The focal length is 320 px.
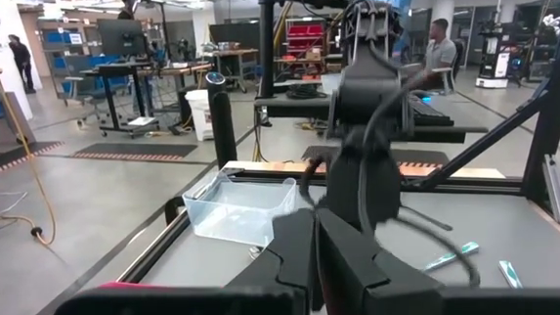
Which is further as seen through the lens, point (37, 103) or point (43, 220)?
point (37, 103)

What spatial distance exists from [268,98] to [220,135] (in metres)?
1.030

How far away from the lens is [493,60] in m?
5.111

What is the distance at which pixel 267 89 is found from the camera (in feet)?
3.903

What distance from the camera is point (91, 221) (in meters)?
2.418

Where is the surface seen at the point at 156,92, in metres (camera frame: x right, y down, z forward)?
(-2.046, -1.079, 5.317)

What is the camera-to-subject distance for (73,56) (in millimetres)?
4928

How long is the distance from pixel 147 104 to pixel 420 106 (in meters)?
4.583

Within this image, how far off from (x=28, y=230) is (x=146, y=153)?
1.611 m

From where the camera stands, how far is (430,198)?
69.6 cm

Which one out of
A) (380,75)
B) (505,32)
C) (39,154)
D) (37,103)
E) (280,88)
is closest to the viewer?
(380,75)

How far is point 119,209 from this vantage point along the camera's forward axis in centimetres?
256.4

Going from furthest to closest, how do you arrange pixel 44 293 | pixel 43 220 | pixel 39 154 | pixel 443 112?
pixel 39 154 → pixel 43 220 → pixel 44 293 → pixel 443 112

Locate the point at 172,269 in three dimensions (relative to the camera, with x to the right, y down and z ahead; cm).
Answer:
(-17.8, 18.5, 52.0)

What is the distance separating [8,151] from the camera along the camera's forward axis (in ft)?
13.175

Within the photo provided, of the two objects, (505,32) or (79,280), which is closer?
(79,280)

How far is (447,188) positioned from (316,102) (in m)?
0.536

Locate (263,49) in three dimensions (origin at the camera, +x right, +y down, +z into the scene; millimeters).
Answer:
(-59, -385, 1141)

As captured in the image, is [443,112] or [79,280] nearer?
[443,112]

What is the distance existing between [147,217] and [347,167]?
2.465 metres

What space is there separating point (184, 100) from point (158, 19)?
164.4 cm

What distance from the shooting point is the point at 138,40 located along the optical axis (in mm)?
4187

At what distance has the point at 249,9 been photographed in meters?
5.436
